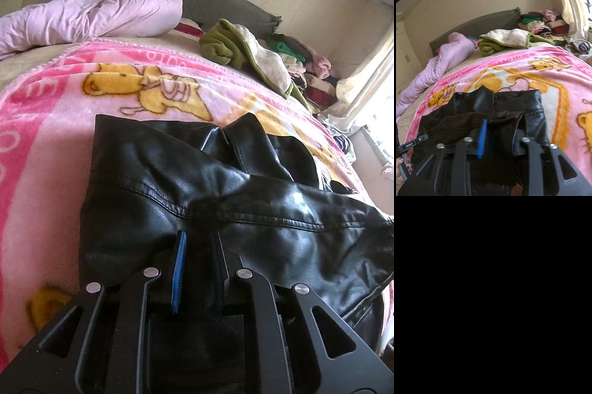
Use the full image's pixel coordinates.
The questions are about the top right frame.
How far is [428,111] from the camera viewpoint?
0.396m

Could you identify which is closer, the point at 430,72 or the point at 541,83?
the point at 541,83

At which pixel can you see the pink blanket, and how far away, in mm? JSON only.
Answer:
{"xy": [572, 78], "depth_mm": 246}

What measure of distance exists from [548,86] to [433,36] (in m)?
2.599

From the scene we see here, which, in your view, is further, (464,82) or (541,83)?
(464,82)

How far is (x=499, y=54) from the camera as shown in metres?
0.705

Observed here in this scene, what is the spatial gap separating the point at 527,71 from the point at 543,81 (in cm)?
10.4

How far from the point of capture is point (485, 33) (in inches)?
59.42

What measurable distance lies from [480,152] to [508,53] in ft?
2.230

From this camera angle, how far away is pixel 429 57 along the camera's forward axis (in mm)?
1909

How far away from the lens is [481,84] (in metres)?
0.405

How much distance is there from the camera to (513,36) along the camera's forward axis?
27.09 inches

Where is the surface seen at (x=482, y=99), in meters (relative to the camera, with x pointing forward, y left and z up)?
(0.277, 0.036, -0.006)

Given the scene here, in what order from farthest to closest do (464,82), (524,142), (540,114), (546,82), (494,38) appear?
(494,38) > (464,82) > (546,82) > (540,114) > (524,142)

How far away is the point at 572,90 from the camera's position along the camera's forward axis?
220mm

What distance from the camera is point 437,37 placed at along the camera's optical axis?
5.212 ft

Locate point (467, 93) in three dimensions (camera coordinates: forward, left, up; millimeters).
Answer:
(377, 108, 20)

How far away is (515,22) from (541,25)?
0.602m
